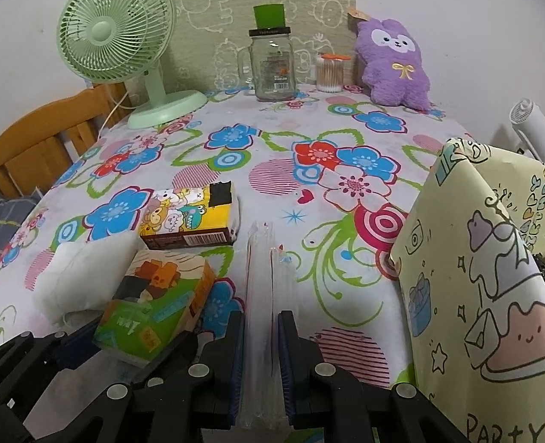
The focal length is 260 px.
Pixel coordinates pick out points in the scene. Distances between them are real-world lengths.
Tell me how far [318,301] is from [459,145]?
4.61 inches

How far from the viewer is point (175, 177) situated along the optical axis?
10.78 inches

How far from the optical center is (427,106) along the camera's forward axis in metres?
0.402

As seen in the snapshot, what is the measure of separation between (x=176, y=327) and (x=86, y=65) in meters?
0.451

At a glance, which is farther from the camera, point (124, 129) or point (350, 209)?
point (124, 129)

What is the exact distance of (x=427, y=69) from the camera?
0.469 metres

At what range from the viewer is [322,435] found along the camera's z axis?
9.5 cm

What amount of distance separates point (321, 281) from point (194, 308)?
81 millimetres

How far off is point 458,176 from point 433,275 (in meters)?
0.046

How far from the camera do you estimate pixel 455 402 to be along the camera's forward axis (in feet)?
0.202

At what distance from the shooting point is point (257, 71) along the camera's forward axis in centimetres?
40.5

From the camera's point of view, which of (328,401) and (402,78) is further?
(402,78)

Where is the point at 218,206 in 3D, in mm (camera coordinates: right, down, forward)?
(-39, -12, 189)

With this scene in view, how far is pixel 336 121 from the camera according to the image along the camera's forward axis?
354mm

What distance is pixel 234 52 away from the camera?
0.496 meters

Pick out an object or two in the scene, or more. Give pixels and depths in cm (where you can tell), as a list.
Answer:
- long clear plastic packet (262,268)
- pack (152,307): 12.6 cm
- pale yellow printed fabric bag (488,281)
- flowered cloth (347,302): 15.1 cm

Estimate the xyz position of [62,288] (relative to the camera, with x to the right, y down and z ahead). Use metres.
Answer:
(-0.151, 0.043, 0.141)

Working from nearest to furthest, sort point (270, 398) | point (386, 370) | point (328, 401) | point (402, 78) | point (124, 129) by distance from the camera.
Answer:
1. point (328, 401)
2. point (270, 398)
3. point (386, 370)
4. point (402, 78)
5. point (124, 129)
